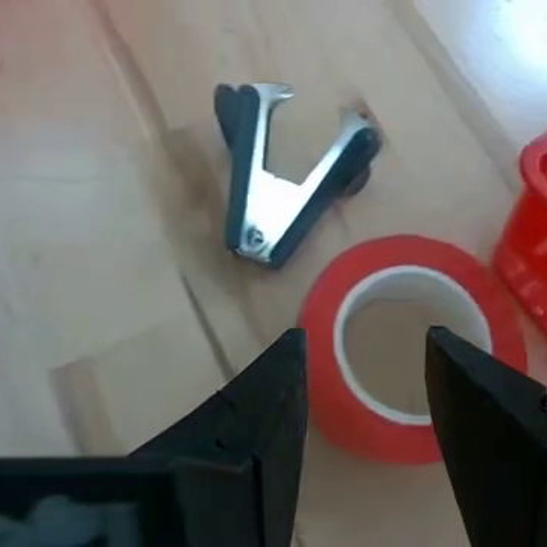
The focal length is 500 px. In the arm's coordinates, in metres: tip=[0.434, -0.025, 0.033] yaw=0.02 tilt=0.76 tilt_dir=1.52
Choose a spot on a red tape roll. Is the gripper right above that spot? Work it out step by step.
Red tape roll: pixel (401, 342)
Spot straight below the gripper: (364, 372)
Gap right in the image ≈ 0.015 m
Gap up in the image ≈ 0.014 m
Image right, in the arm's axes = (cos(yaw), sin(yaw)) = (cos(0.02), sin(0.02)) = (1.000, 0.020)
Image up, in the arm's axes = (-sin(yaw), cos(yaw)) = (-0.020, 1.000)
Move = gap right · image right + gap up · image up = 0.015 · (1.000, 0.020) + 0.014 · (-0.020, 1.000) = (0.015, 0.014) m
New position = tip + move = (0.434, -0.025) + (0.015, 0.014) = (0.449, -0.011) m
Distance to move = √(0.015² + 0.014²) = 0.021 m
Lined up (within 0.02 m)? 0.021 ≥ 0.02, so no
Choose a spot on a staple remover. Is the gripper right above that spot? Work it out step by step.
Staple remover: pixel (280, 181)
Spot straight below the gripper: (364, 372)
Gap right in the image ≈ -0.024 m
Gap up in the image ≈ 0.058 m
Image right, in the arm's axes = (cos(yaw), sin(yaw)) = (cos(0.02), sin(0.02)) = (1.000, 0.020)
Image up, in the arm's axes = (-sin(yaw), cos(yaw)) = (-0.020, 1.000)
Move = gap right · image right + gap up · image up = -0.024 · (1.000, 0.020) + 0.058 · (-0.020, 1.000) = (-0.025, 0.058) m
New position = tip + move = (0.434, -0.025) + (-0.025, 0.058) = (0.409, 0.033) m
Distance to move = √((-0.025)² + 0.058²) = 0.063 m
Lined up (within 0.02 m)? 0.063 ≥ 0.02, so no
